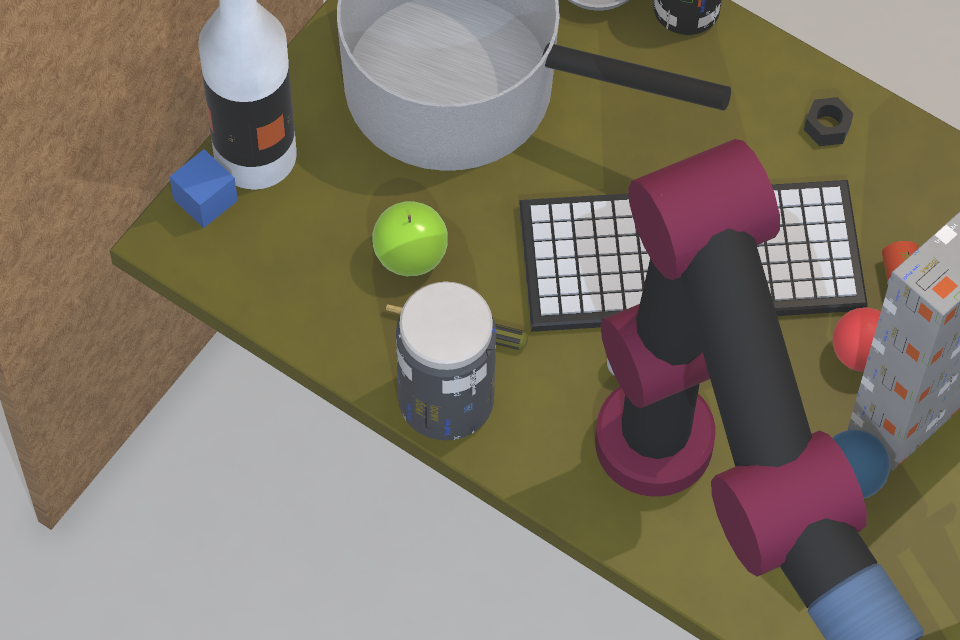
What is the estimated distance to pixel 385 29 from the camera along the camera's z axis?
2711 mm

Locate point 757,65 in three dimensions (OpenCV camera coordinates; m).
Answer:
(0.260, -0.238, 2.701)

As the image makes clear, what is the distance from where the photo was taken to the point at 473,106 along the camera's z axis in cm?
254.6

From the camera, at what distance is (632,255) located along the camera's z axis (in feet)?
8.482

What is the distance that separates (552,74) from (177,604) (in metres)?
1.017

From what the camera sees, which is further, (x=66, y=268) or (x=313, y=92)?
(x=66, y=268)

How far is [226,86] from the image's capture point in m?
2.483

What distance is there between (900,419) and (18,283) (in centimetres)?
99.3

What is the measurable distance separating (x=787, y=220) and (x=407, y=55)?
1.284 ft

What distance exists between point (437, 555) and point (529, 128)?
893mm

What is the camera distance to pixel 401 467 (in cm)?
346.1

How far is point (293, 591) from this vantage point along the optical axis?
11.107 feet

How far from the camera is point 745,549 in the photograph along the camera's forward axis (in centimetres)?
206.9

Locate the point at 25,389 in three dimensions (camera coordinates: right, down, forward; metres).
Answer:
(-0.493, 0.075, 3.126)

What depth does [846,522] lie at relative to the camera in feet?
6.738

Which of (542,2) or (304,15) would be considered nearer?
(542,2)

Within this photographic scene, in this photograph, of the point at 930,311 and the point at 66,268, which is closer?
the point at 930,311
